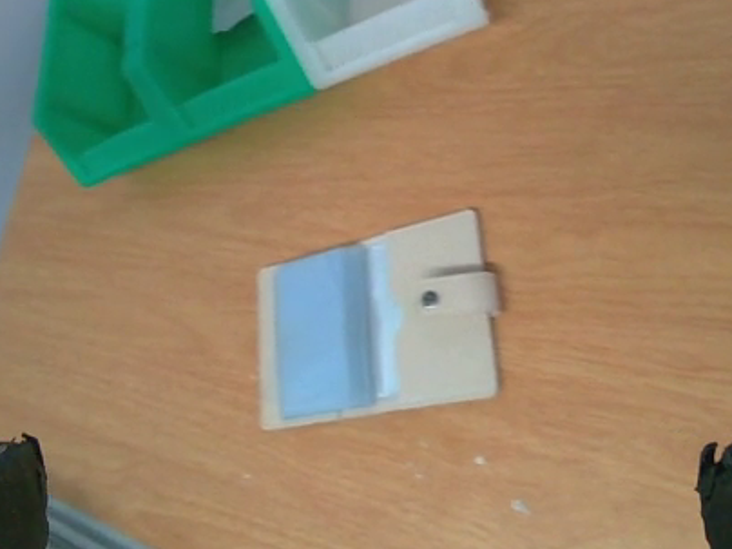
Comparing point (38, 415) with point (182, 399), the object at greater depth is point (38, 415).
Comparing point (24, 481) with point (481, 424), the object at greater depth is point (481, 424).
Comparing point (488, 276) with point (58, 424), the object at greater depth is point (58, 424).
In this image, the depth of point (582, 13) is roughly 388 millimetres.
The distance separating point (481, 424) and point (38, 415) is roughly 393 millimetres.
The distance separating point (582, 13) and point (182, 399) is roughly 357 millimetres.
